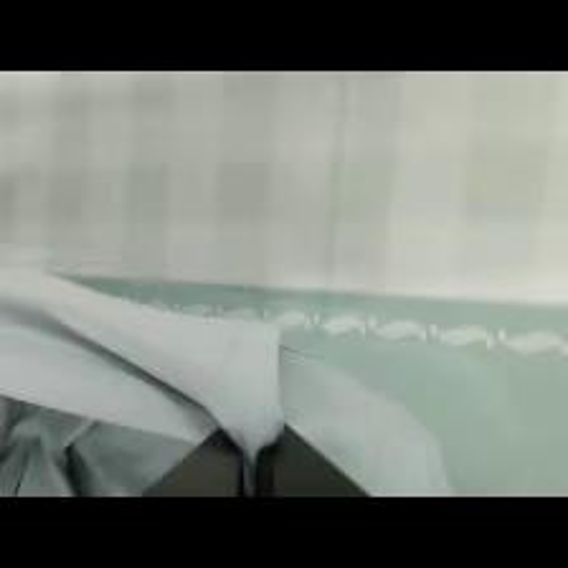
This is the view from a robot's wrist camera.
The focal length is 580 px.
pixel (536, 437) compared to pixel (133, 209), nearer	Pixel (536, 437)
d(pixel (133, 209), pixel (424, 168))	212 millimeters
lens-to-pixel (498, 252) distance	310 millimeters
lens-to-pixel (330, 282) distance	356 millimeters
